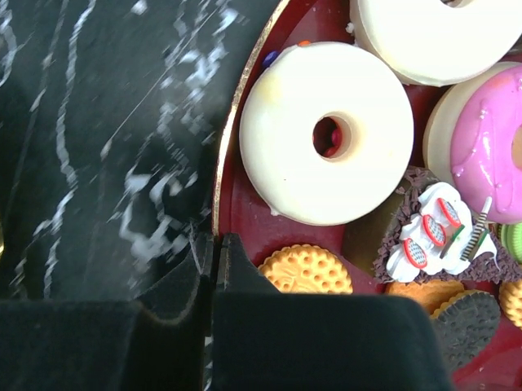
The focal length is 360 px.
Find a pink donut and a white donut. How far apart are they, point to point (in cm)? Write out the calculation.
Pink donut: pixel (512, 103), depth: about 13.3 cm
White donut: pixel (325, 81), depth: about 12.3 cm
Gap in the image plane: about 7.5 cm
Depth gap = 13.3 - 12.3 = 1.0 cm
Straight-line distance = sqrt(gap in the image plane^2 + depth gap^2) = sqrt(7.5^2 + 1.0^2) = 7.6 cm
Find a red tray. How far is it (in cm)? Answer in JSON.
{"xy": [305, 20], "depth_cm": 14.0}
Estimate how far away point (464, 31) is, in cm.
12.8
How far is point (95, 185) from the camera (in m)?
0.156
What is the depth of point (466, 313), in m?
0.165
